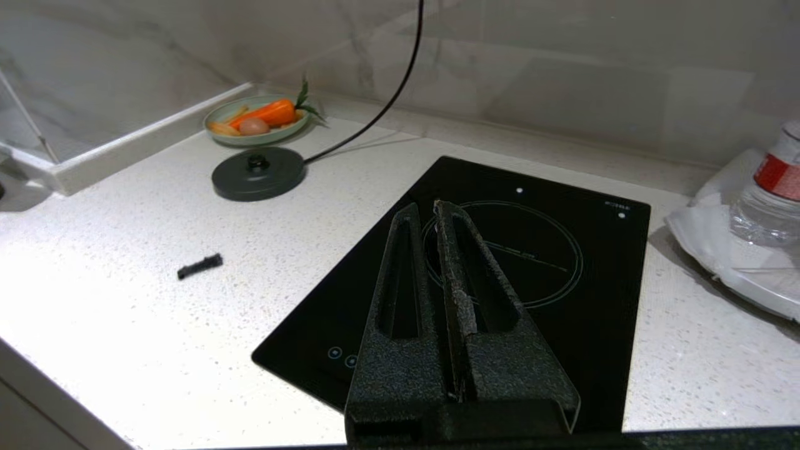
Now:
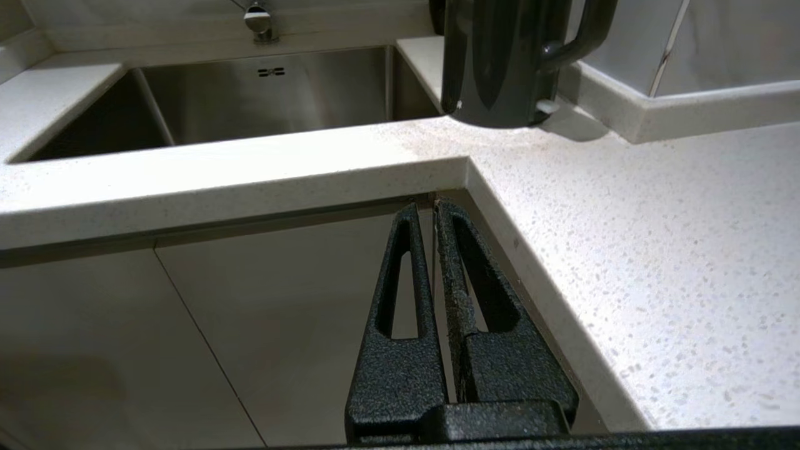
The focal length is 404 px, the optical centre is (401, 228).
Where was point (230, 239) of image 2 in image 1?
hidden
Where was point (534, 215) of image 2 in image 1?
[275, 290]
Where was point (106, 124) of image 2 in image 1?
out of view
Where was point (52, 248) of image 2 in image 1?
out of view
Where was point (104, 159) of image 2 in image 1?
out of view
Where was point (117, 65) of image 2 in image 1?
out of view
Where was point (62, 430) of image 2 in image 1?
out of view
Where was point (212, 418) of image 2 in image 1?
out of view
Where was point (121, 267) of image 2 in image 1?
out of view
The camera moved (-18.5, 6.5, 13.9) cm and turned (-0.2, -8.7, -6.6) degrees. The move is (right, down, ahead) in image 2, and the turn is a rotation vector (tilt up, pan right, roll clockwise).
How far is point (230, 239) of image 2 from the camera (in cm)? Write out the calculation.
Same point in image 1: hidden, so can't triangulate
Depth by eye ≈ 43.6 cm
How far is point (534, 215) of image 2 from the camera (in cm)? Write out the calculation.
Same point in image 1: (275, 290)
Lens distortion: small
Without the rotation = (275, 290) rotated by (0.2, 8.7, 6.6) degrees = (334, 275)
Disparity in x = 334 − 534 = -200 px
Pixels from centre = 334 − 401 = -67 px
Depth = (focal length × move right − pixels from centre × move ahead) / disparity = (404 × (-18.5) − (-67) × 13.9) / (-200) = (-7474 − (-931.3)) / (-200) = -6542.7 / (-200) = 32.7 cm
